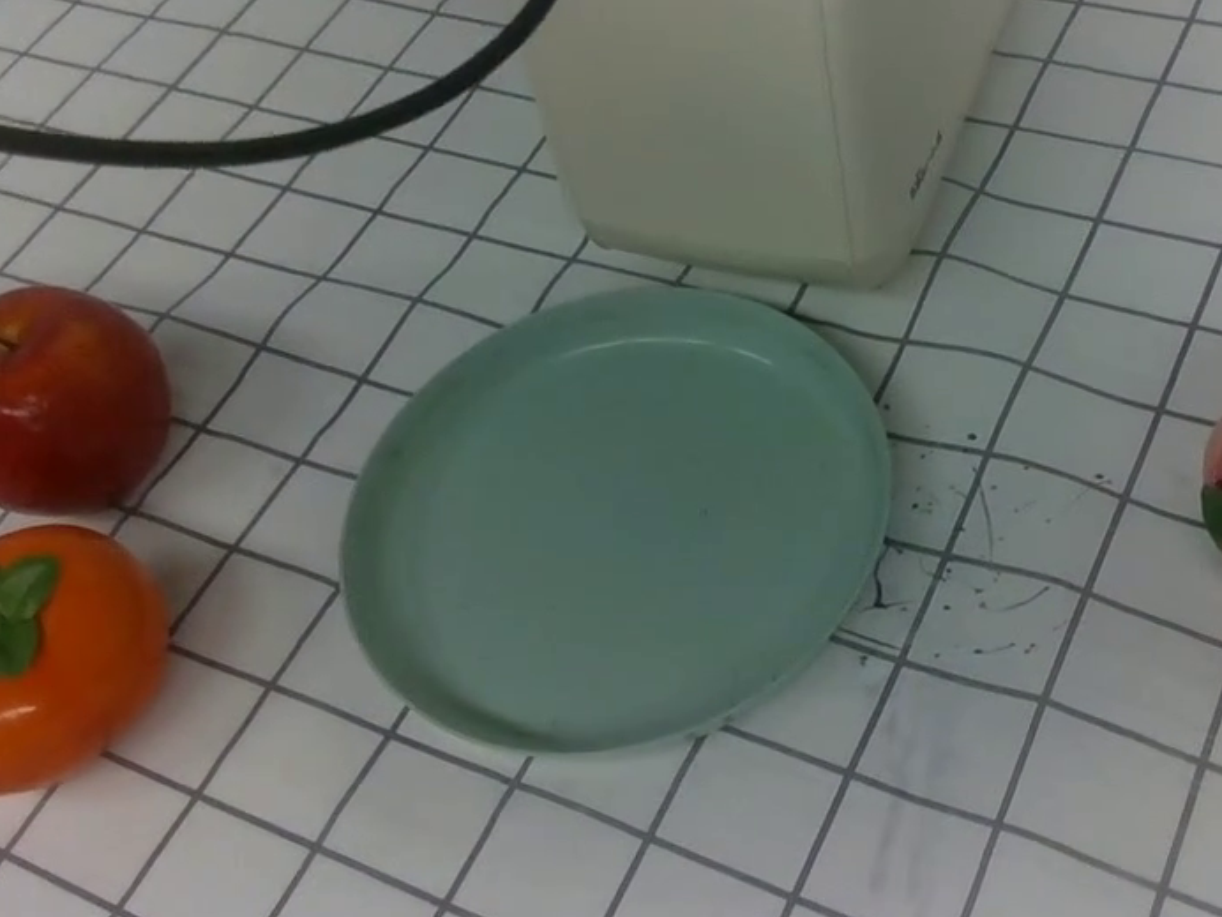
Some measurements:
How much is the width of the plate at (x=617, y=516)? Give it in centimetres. 18.7 centimetres
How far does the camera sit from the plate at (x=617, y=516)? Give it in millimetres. 551 millimetres
